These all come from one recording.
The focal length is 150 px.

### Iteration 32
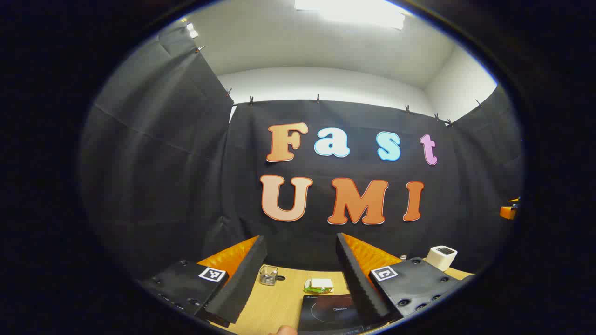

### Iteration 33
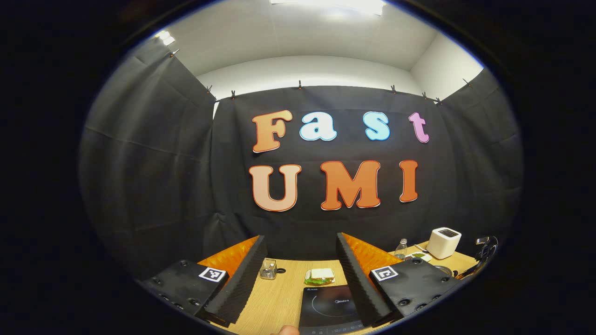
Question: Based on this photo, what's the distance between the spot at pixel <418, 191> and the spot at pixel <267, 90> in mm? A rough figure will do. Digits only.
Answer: 1361

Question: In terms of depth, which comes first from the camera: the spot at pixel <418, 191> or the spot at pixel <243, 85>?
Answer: spot at pixel <418, 191>

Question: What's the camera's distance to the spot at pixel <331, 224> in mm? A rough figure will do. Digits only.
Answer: 758

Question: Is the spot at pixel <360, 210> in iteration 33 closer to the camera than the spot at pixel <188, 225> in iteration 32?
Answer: Nope.

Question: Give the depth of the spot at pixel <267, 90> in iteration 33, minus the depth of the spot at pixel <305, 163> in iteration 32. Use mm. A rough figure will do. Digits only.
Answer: 137

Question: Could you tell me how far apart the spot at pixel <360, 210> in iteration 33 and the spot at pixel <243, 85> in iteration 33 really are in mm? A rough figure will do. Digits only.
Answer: 2287

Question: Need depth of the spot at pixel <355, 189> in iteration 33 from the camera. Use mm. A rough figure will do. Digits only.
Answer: 763

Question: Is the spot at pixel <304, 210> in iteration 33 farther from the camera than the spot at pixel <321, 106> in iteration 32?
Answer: Nope.

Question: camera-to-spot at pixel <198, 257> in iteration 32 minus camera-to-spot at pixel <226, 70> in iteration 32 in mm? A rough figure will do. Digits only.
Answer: -1703

